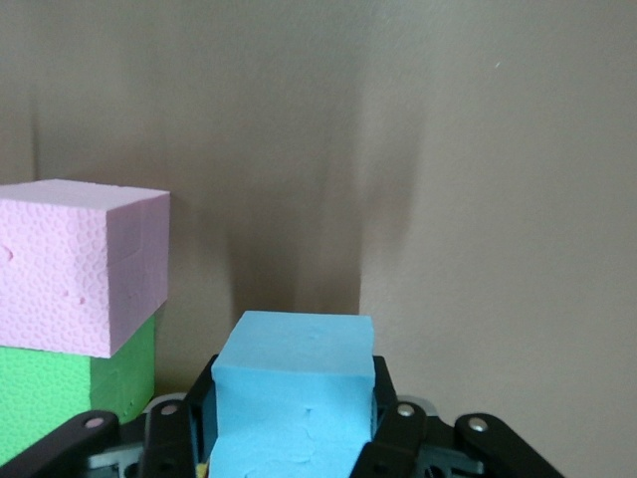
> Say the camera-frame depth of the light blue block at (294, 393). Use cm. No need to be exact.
about 13 cm
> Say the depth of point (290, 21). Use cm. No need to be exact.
about 18 cm
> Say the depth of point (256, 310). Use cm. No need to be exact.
about 21 cm
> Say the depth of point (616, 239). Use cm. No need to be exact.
about 20 cm
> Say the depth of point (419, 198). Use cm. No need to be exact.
about 20 cm
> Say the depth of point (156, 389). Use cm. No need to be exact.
about 22 cm
